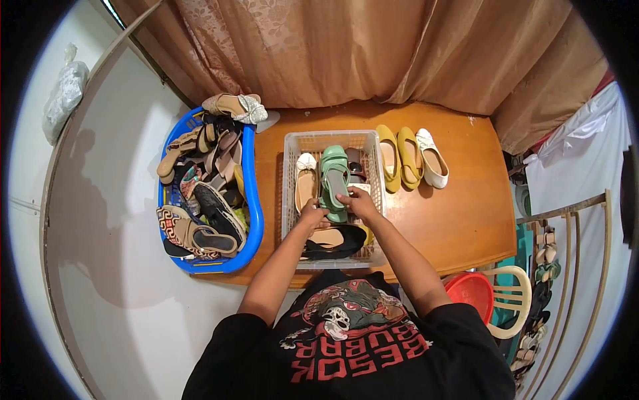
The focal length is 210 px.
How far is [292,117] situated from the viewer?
837 mm

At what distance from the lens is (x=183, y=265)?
51.6 cm

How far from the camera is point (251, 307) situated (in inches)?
14.01

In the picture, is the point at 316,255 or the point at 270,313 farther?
the point at 316,255

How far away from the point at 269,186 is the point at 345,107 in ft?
1.543

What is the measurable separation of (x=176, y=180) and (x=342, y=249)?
2.014 feet

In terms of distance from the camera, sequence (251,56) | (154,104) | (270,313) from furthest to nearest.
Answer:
(154,104)
(251,56)
(270,313)

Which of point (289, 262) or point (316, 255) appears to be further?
point (316, 255)

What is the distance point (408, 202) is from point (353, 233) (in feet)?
0.869

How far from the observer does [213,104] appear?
1.893ft

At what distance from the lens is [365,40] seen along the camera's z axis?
0.422 metres

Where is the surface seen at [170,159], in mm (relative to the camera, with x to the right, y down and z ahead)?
(-521, -129, 541)

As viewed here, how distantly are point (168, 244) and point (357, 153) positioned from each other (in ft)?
2.438

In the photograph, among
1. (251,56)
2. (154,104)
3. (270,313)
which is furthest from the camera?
(154,104)

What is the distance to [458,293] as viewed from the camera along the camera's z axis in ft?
2.928

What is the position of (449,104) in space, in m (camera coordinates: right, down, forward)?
(0.618, -0.462, 0.800)

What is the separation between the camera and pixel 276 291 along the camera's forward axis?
0.410 m

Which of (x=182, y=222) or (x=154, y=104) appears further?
(x=154, y=104)

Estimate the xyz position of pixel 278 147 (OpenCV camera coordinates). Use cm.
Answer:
(-18.8, -20.8, 80.9)

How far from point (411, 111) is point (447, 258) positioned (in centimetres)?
65.8

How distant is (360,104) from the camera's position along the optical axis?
83.7 cm

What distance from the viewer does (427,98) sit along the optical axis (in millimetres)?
804

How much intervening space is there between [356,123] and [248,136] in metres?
0.452
